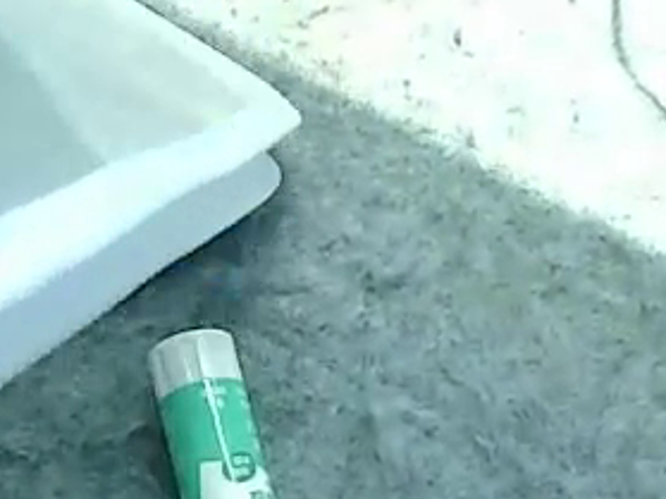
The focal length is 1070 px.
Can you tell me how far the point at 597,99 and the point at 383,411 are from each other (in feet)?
0.347

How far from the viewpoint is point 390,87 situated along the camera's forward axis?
11.44 inches

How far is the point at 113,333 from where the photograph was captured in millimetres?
254

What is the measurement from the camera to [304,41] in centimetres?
29.5

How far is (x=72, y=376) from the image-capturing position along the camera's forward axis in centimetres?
24.9

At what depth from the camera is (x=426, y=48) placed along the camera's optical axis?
0.297 m

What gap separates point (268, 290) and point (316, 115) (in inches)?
2.02

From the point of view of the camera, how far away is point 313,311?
26.0cm

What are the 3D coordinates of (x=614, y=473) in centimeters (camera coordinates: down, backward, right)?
(5.2, -24.6, 6.5)

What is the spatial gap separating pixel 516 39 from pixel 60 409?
156mm

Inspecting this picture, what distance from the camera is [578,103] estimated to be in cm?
29.2

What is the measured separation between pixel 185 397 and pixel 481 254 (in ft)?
0.279

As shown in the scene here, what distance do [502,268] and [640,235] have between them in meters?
0.037

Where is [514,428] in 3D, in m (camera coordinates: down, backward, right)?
(0.042, -0.250, 0.043)

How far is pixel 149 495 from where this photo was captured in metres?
0.237

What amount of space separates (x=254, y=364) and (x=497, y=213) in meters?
0.074

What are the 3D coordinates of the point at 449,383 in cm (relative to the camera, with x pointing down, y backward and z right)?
(3.2, -25.4, 2.8)

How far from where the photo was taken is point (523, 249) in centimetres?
27.1
